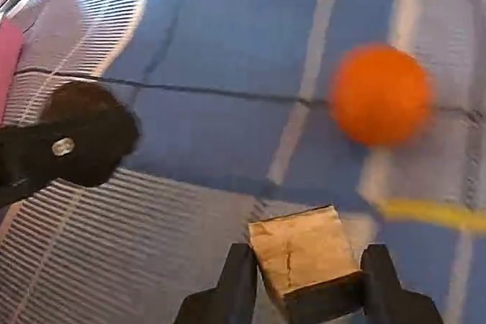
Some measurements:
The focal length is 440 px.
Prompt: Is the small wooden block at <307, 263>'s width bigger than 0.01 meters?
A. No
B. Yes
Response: B

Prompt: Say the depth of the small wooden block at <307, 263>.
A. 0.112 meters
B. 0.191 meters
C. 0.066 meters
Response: A

